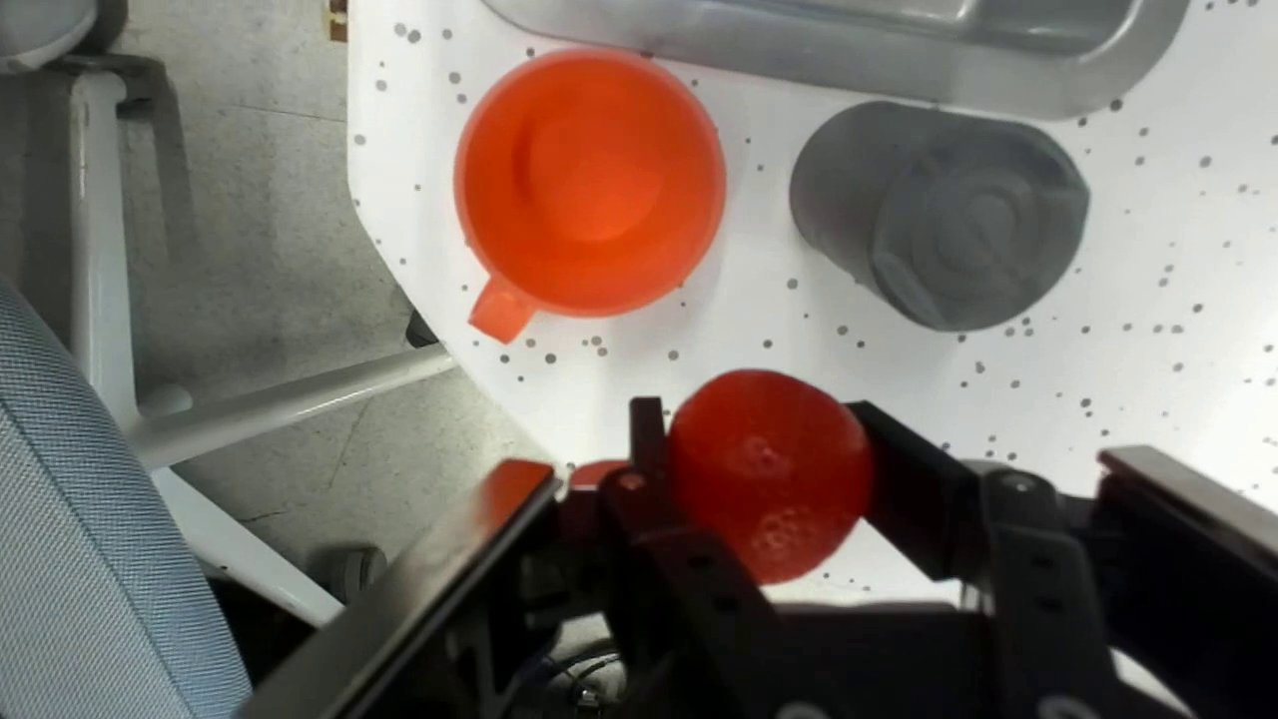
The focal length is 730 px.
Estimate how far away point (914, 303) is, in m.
0.15
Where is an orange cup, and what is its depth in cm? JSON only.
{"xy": [599, 180], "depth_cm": 19.3}
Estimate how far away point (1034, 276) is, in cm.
14.9
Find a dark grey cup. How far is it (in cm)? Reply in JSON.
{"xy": [958, 215], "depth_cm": 14.3}
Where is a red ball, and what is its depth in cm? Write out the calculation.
Position in the image: (767, 478)
Endpoints: (694, 393), (847, 537)
Span in pixels = √((847 − 694)² + (537 − 393)²) = 210 px
Real span ≈ 4.0 cm
Distance from the camera = focal length × real span / span in pixels = 730 × 4.0 / 210 = 13.9 cm
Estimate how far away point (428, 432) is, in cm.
83.9
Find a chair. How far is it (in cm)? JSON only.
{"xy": [89, 520], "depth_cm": 35.2}
